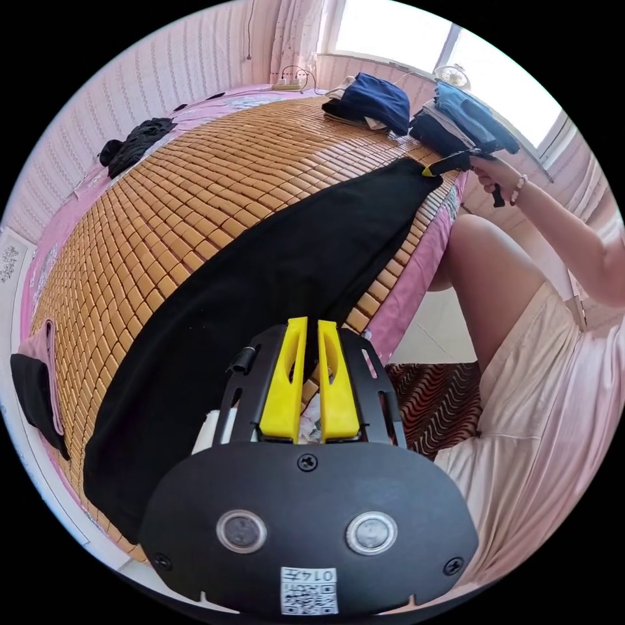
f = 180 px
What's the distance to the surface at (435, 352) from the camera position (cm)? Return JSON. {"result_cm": 75.1}
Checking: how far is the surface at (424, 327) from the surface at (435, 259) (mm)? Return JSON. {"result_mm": 608}
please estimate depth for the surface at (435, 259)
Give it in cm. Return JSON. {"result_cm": 27.4}
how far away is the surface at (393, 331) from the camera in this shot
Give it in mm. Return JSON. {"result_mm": 221}
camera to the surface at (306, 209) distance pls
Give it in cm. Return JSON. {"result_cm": 23.3}
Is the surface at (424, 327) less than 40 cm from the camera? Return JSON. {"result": false}
